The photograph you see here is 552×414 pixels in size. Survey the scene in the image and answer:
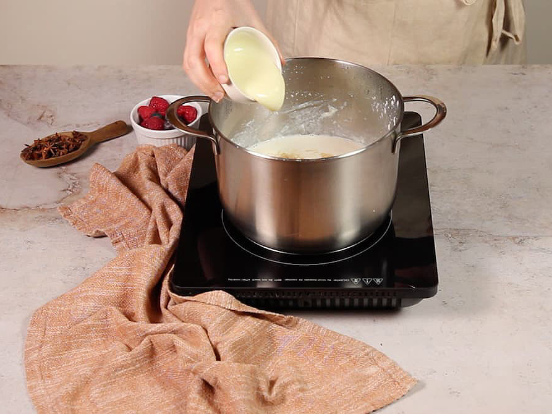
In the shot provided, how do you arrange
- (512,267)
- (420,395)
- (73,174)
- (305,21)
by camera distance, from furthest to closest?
(305,21), (73,174), (512,267), (420,395)

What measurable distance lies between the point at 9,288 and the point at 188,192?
0.91ft

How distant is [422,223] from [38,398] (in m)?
0.53

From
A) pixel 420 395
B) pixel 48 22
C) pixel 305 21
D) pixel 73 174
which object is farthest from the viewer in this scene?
pixel 48 22

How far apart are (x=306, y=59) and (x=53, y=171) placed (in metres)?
0.48

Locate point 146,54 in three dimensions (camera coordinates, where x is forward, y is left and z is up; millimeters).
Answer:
(2558, 451, 533)

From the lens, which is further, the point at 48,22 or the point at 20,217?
the point at 48,22

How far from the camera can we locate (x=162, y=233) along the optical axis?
1.04 m

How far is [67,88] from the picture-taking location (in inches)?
57.0

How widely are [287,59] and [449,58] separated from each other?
60cm

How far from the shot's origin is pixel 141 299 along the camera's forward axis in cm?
94

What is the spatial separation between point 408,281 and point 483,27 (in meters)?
0.82

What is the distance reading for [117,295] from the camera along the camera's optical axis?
964mm

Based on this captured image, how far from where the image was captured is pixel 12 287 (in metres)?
1.02

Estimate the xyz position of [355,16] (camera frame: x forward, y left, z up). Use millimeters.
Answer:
(1454, -160, 381)

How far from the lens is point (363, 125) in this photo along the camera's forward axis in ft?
3.69

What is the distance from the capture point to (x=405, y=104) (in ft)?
4.62

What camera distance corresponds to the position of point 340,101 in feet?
3.66

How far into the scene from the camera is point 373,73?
102 cm

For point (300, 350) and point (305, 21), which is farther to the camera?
point (305, 21)

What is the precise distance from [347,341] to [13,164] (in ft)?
2.23

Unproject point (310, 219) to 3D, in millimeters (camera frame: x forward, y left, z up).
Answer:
(903, -43, -15)
